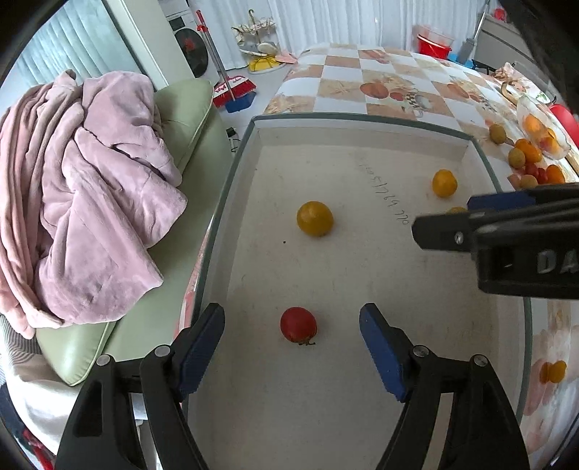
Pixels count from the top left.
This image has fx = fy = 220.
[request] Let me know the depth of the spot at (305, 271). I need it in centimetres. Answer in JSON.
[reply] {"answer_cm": 14}
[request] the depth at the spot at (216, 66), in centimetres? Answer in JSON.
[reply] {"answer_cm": 101}
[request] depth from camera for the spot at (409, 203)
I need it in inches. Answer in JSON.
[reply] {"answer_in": 6}
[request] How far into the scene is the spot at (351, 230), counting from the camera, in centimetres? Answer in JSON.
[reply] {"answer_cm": 15}
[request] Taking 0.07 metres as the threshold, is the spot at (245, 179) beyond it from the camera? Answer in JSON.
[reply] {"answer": true}
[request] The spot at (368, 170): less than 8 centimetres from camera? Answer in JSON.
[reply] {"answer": false}
